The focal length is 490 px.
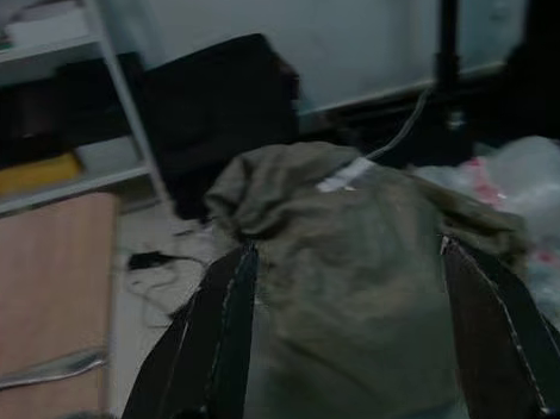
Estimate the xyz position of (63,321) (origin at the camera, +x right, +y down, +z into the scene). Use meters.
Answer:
(-0.170, 0.089, 0.395)

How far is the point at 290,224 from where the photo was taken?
828 millimetres

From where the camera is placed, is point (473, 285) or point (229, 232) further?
point (229, 232)

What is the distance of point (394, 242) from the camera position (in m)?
0.77

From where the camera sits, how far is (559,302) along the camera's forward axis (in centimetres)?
101.4

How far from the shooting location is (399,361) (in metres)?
0.76

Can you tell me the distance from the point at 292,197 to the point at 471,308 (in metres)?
0.76

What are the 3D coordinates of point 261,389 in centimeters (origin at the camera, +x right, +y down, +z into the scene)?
(-3.0, 31.3, 84.9)

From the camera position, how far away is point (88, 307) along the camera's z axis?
403 mm

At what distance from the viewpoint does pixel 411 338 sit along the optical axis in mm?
744

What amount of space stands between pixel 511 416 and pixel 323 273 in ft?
2.33

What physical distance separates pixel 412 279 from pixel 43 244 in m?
0.52

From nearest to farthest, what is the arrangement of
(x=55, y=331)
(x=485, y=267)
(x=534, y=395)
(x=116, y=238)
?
(x=534, y=395)
(x=485, y=267)
(x=55, y=331)
(x=116, y=238)

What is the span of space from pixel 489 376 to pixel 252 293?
4.9 centimetres

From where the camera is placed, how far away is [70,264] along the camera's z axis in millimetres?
451

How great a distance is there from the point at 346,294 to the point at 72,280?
440mm

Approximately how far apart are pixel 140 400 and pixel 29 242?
47.7cm

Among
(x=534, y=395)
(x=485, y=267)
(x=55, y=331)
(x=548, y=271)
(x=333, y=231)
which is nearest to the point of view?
(x=534, y=395)

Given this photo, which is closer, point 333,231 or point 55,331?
point 55,331

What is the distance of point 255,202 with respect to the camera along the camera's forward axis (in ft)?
2.77

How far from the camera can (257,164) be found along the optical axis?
86.3cm

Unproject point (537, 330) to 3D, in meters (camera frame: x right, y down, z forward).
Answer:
(0.041, 0.019, 0.075)
